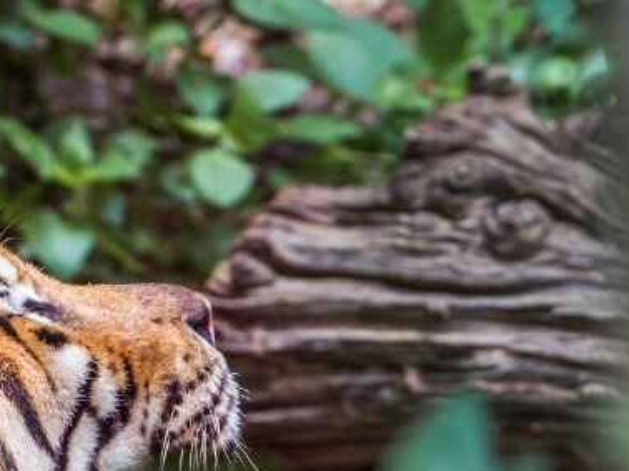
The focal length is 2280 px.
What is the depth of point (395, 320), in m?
2.035
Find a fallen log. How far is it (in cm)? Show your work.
Location: (438, 290)
Opposite edges: (235, 370), (624, 220)
Span in pixels = √((624 − 235)² + (370 − 220)²) = 417 px
Real span ≈ 37.6 cm
Depth = focal length × real span ÷ span in pixels = 2280 × 37.6 ÷ 417 = 205.6 cm
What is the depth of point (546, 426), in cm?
202.0
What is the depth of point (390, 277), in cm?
205.2
